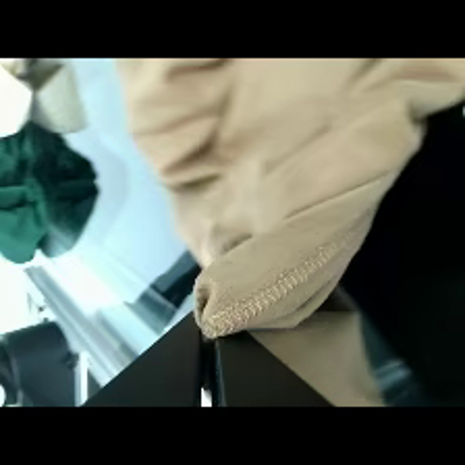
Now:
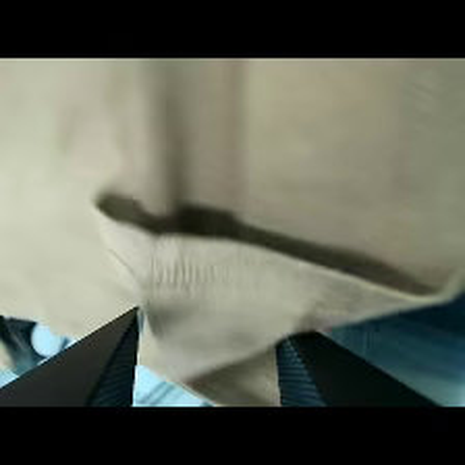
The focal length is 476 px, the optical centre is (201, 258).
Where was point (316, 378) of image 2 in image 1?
on the gripper
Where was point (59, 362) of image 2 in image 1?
on the gripper
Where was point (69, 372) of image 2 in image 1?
on the gripper
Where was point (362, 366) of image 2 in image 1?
on the gripper
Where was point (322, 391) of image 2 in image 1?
on the gripper
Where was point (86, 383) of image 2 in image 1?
on the gripper
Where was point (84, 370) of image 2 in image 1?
on the gripper
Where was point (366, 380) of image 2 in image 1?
on the gripper
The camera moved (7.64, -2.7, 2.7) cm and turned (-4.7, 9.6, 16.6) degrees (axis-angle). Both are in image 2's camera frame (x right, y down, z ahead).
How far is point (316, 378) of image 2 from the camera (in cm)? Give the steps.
Same point in image 1: it moves with the camera, so can't triangulate
Depth ≈ 14.2 cm
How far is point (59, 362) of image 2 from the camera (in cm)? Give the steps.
Same point in image 1: it moves with the camera, so can't triangulate
Depth ≈ 14.3 cm
